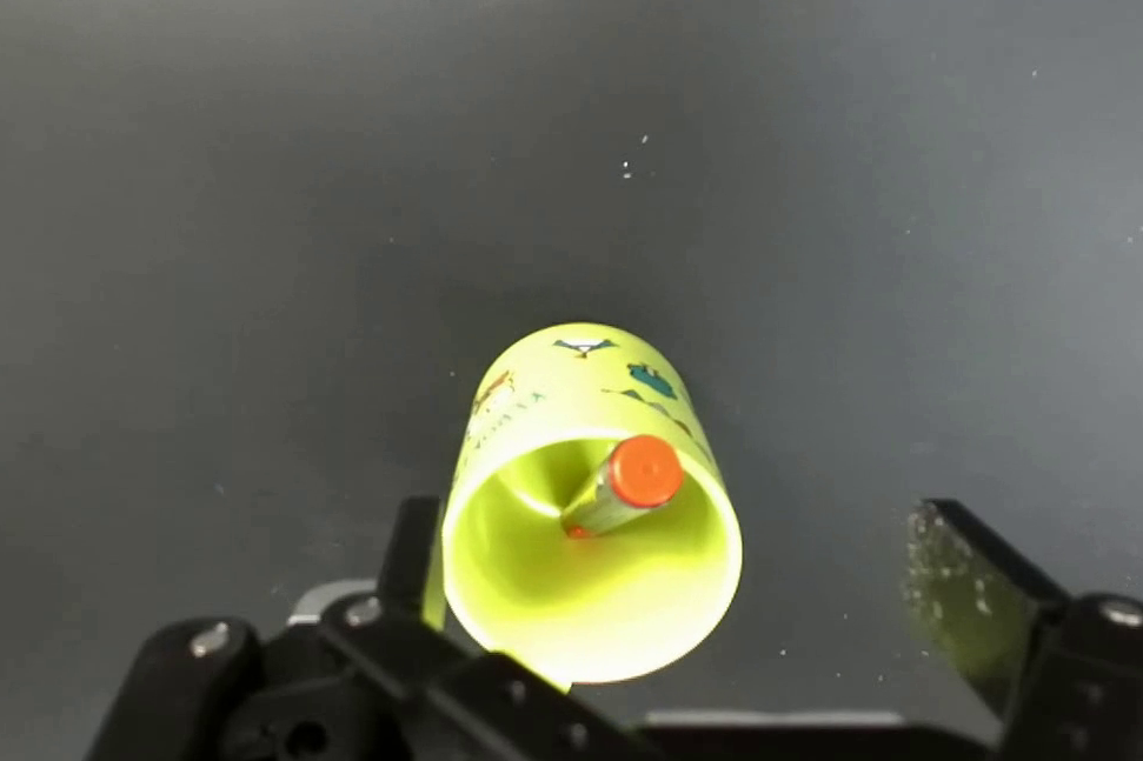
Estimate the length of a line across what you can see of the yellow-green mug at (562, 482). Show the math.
Actual size ≈ 12.2 cm
Endpoints: (510, 347), (637, 675)
Size in the image = √((637 - 510)² + (675 - 347)²) = 352 px
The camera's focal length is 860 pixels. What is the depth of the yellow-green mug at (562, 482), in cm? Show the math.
Depth = focal length × actual size / size in the image = 860 × 12.2 / 352 = 29.8 cm
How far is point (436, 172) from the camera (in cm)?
30.0
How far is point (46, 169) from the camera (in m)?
0.305
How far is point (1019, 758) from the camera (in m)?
0.080
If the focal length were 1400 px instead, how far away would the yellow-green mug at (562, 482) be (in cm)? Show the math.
Depth = focal length × actual size / size in the image = 1400 × 12.2 / 352 = 48.5 cm
